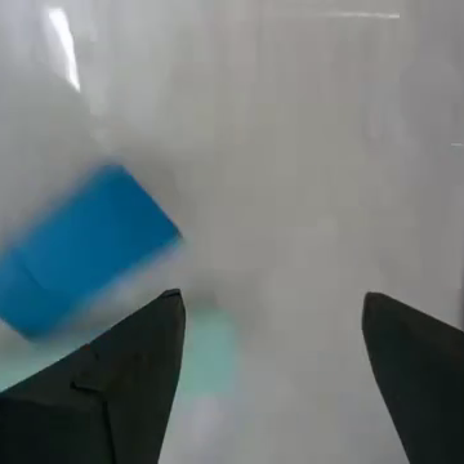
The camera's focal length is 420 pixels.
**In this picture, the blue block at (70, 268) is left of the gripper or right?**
left

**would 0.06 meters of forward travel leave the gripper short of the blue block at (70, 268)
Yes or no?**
no

